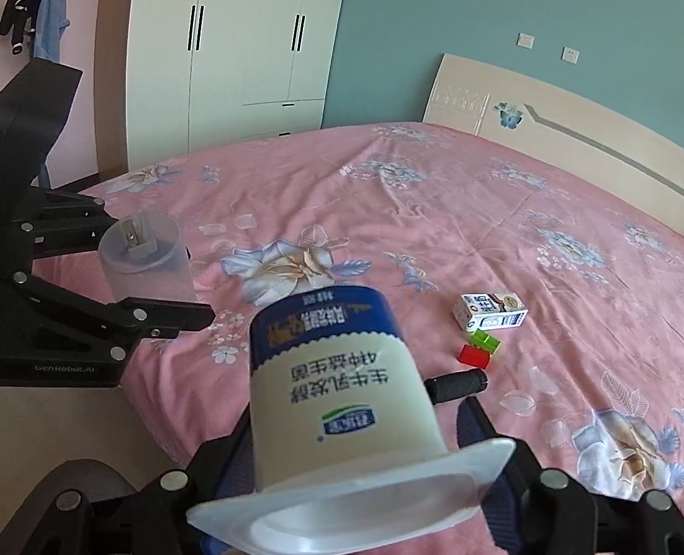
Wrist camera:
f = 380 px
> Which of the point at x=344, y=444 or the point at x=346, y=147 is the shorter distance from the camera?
The point at x=344, y=444.
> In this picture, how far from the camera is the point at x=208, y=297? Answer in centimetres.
55 cm.
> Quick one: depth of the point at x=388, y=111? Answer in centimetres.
253 cm.
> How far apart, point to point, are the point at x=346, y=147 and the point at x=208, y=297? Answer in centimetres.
101 cm.
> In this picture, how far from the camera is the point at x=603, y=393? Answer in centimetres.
47 cm.
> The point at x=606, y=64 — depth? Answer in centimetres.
151 cm.
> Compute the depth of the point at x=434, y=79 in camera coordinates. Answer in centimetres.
214 cm.
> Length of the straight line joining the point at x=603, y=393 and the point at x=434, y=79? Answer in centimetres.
222 cm.
